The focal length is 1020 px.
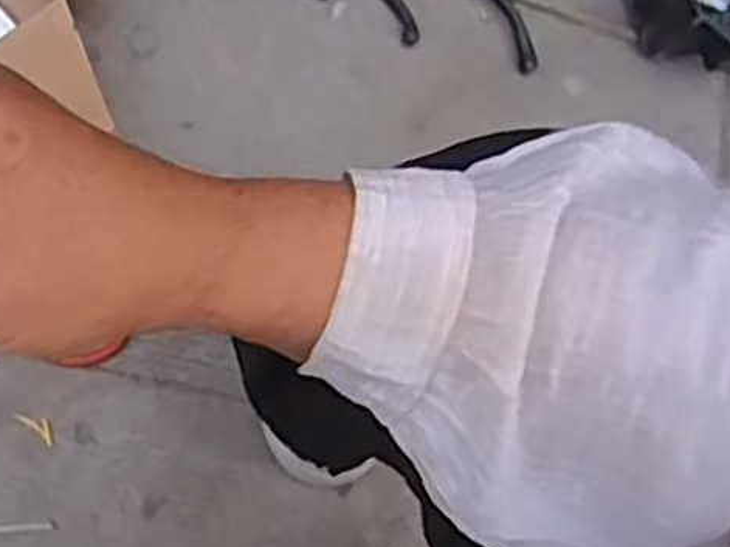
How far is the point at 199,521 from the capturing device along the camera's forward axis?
77.0 cm

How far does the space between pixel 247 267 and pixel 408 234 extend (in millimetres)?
42

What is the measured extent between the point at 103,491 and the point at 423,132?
1.328 feet

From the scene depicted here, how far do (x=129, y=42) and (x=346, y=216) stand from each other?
651 mm

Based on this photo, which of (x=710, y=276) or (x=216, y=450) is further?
(x=216, y=450)

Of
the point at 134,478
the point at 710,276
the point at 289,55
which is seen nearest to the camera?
the point at 710,276

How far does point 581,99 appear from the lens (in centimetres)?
95.0

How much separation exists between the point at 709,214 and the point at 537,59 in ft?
2.182

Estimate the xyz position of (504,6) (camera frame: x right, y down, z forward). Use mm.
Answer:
(111, -229, 943)

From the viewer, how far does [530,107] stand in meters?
0.939

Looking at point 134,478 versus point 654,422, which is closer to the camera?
point 654,422

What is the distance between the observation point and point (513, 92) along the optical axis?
0.937 metres

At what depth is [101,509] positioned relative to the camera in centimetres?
75.0

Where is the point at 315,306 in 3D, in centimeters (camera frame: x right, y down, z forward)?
(-1.4, 0.8, 26.2)

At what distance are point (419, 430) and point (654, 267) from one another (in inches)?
2.86

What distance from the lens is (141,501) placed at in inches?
30.03

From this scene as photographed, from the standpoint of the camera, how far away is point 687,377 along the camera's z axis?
0.937ft

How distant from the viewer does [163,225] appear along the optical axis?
0.801ft

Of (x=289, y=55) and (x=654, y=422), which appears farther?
(x=289, y=55)

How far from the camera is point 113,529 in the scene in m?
0.749

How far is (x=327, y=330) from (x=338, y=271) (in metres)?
0.016

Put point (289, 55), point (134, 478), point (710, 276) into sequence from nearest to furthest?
1. point (710, 276)
2. point (134, 478)
3. point (289, 55)

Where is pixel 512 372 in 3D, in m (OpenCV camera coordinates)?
(0.034, 0.025, 0.270)
